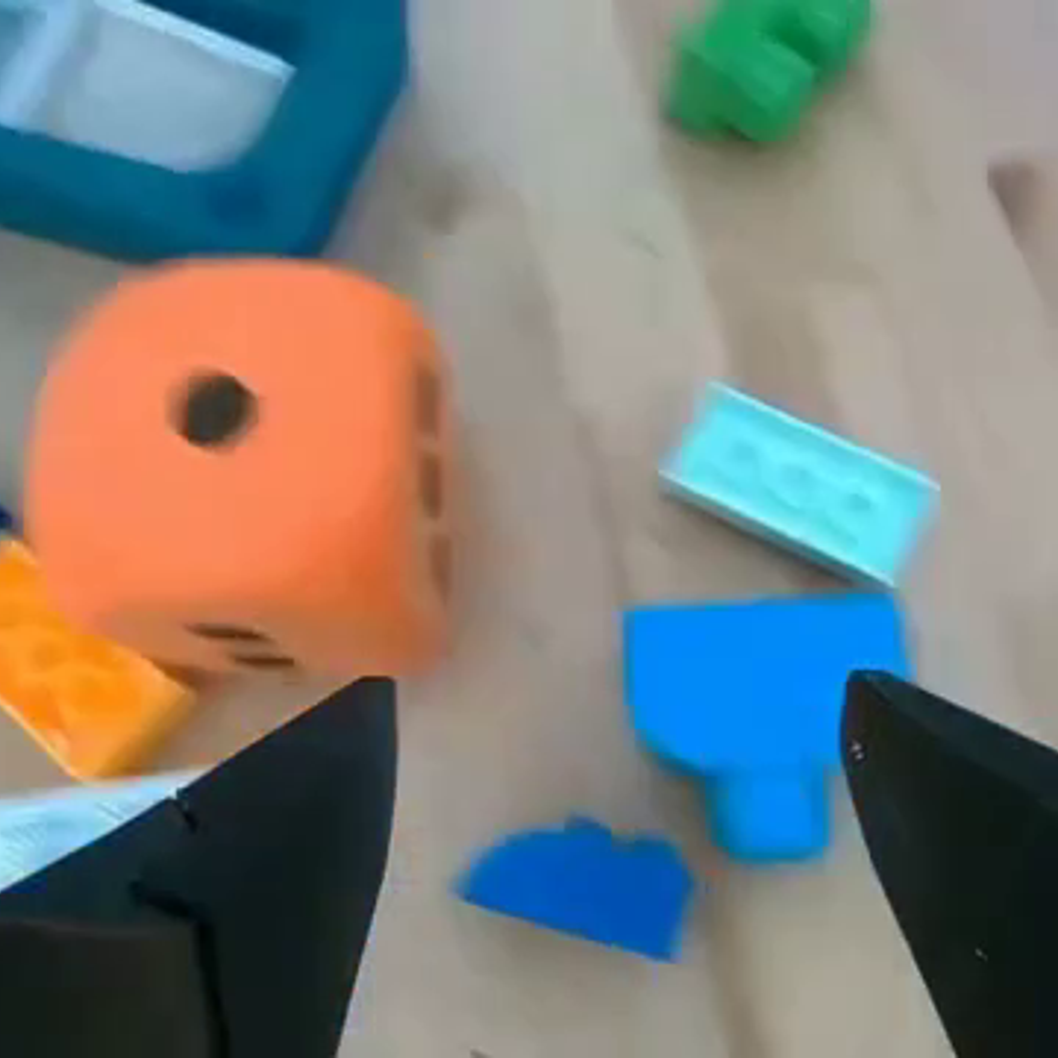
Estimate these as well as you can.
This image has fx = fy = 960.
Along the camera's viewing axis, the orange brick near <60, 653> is 24.2 cm out.
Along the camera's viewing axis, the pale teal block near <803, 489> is 24.9 cm out.
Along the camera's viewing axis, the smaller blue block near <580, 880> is 20.4 cm out.
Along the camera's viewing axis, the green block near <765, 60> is 27.8 cm out.
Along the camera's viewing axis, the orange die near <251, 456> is 19.0 cm out.
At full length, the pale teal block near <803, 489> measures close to 6.6 cm.
